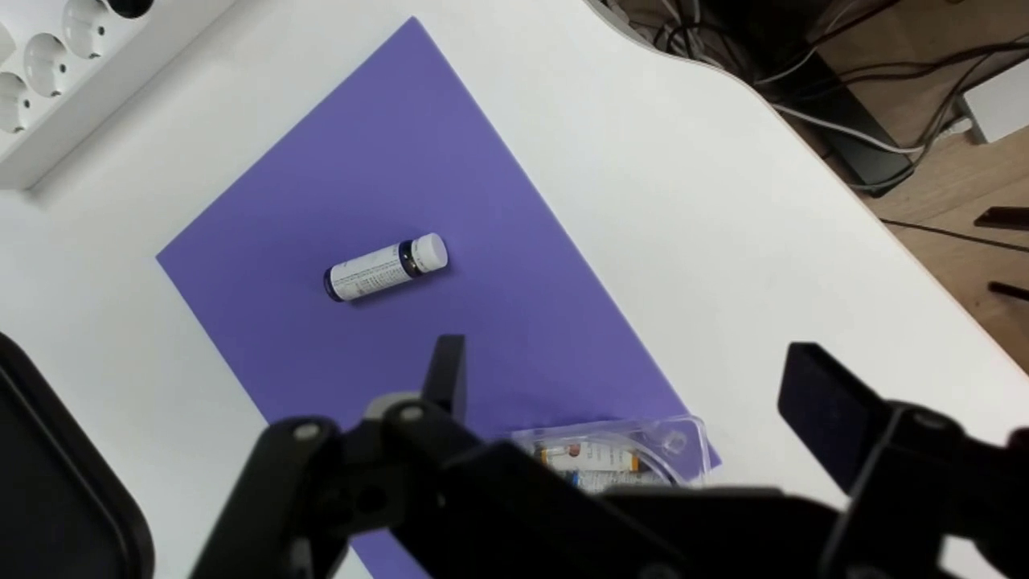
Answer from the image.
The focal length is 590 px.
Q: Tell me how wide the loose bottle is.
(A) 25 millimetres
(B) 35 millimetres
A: A
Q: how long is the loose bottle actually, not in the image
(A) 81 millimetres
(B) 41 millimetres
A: A
